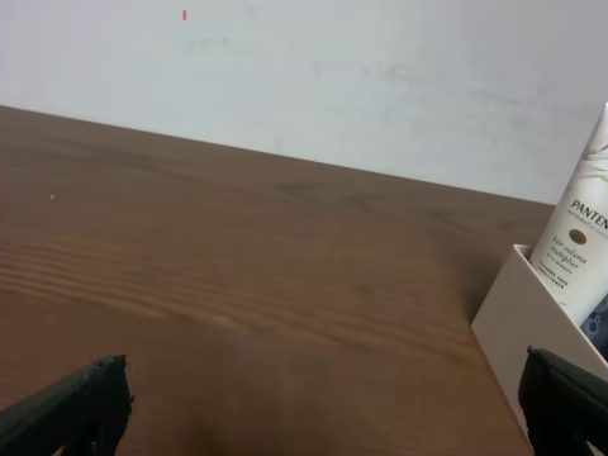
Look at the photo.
I'm trying to figure out if point x=261, y=32 or point x=336, y=398 is closer to the camera. Which?
Answer: Checking point x=261, y=32 against point x=336, y=398, the one with less depth is point x=336, y=398.
closer to camera: point x=532, y=260 or point x=150, y=118?
Answer: Of point x=532, y=260 and point x=150, y=118, the camera is closer to point x=532, y=260.
So how far away from us is point x=528, y=123 in this picture? A rough figure will do.
Answer: The picture puts point x=528, y=123 at a depth of 56cm.
Find the distance between point x=169, y=242 and the camera. A rough figure will do.
Answer: From the viewpoint of this photo, point x=169, y=242 is 40cm away.
Say the depth of point x=257, y=361. A rough figure will do.
Answer: The depth of point x=257, y=361 is 30cm.
